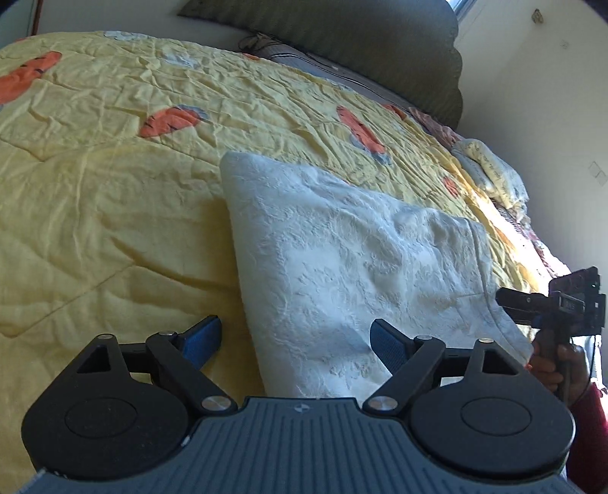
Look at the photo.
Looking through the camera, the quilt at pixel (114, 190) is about 16.6 centimeters away.
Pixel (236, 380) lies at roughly 13.5 centimeters from the camera.
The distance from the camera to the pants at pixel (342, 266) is 17.1 centimeters.
